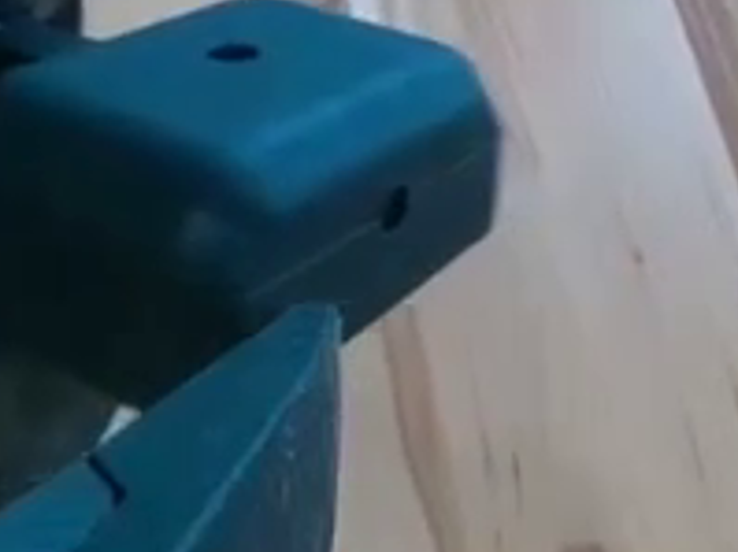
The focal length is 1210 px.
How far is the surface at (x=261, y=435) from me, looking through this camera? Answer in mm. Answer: 80
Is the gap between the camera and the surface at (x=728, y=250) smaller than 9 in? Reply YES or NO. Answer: NO
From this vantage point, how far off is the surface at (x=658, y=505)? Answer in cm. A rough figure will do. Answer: 28
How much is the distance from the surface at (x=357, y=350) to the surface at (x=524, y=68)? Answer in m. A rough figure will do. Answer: 0.09
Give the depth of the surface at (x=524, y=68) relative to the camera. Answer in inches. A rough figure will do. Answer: 13
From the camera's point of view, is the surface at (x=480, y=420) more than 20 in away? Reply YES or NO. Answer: NO
